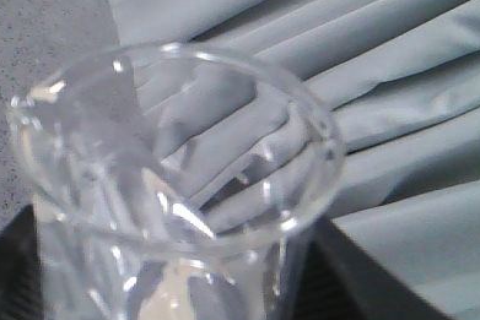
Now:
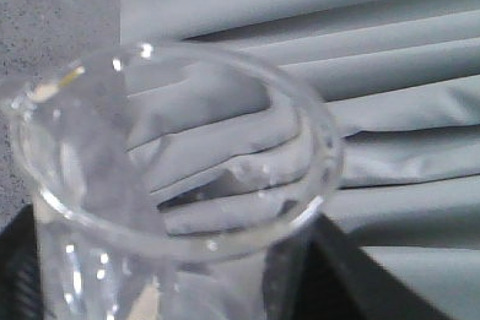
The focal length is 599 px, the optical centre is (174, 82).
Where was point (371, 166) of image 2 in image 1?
[400, 114]
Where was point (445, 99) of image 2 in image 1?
[455, 29]
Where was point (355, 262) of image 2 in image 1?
on the gripper
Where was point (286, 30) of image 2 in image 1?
[282, 4]
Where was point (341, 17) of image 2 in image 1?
out of view
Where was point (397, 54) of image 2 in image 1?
out of view
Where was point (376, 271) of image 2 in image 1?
on the gripper
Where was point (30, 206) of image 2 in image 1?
on the gripper
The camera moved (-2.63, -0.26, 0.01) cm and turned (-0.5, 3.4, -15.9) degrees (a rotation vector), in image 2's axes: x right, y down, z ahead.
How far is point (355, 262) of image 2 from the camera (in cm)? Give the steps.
In image 1: it moves with the camera, so can't triangulate
Depth ≈ 9.1 cm
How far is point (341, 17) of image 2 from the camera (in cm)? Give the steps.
In image 1: out of view, so can't triangulate
Depth ≈ 68.0 cm
